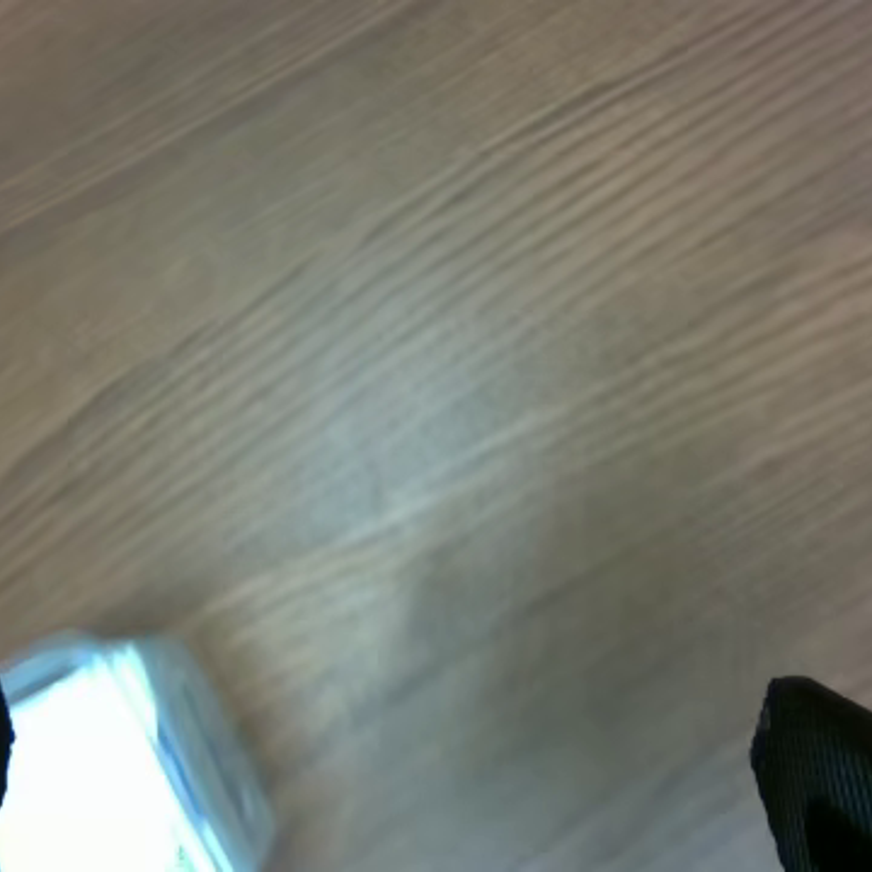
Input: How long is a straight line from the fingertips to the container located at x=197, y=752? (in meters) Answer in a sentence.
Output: The container located at x=197, y=752 lies roughly 0.31 meters from the fingertips.
